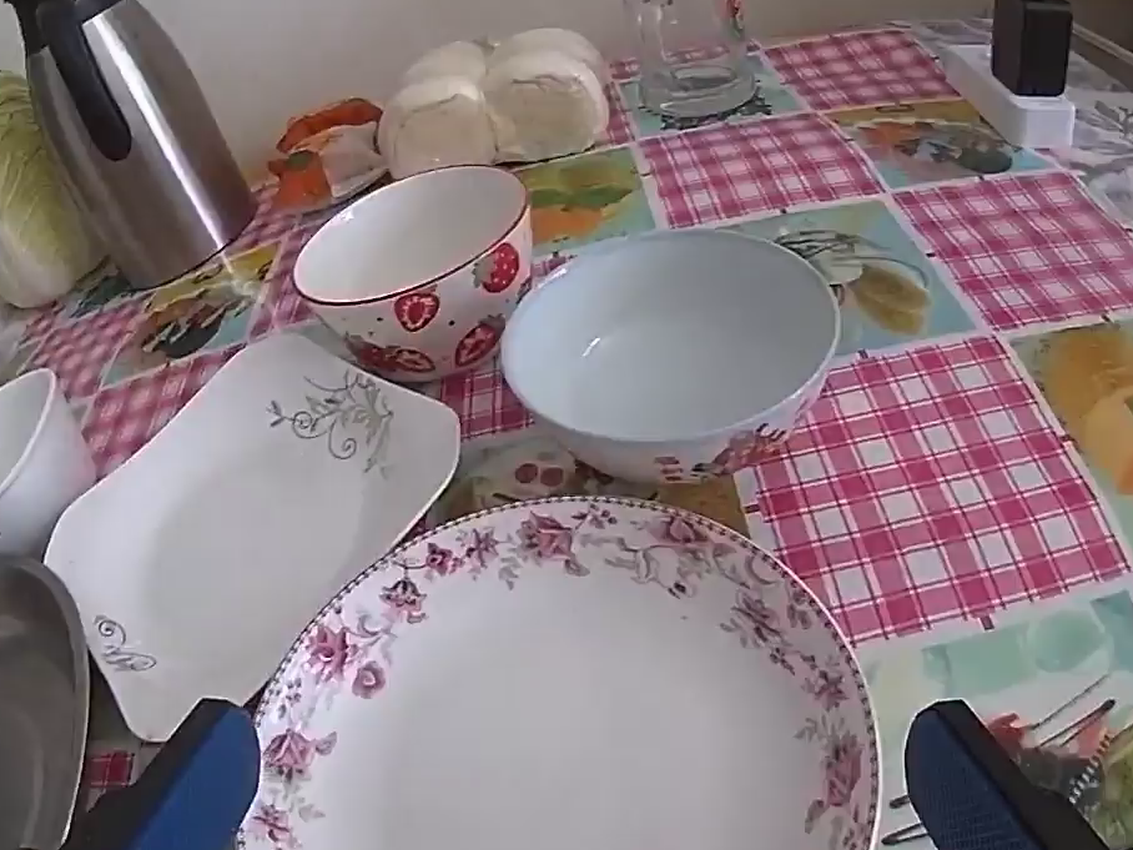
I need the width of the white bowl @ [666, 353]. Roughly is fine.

111 mm

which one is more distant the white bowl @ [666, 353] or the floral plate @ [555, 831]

The white bowl

